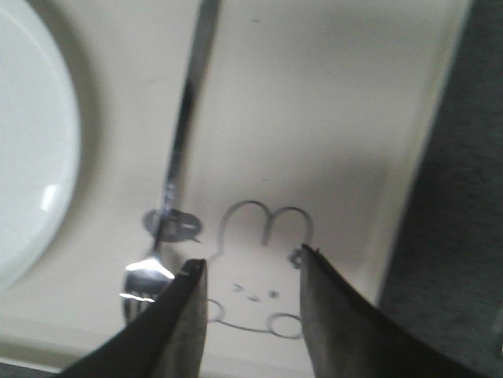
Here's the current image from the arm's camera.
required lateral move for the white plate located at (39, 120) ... Left.
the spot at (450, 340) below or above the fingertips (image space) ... Below.
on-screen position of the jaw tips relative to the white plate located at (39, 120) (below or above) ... Below.
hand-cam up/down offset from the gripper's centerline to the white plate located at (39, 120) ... Up by 30 mm.
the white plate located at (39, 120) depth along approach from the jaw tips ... 97 mm.
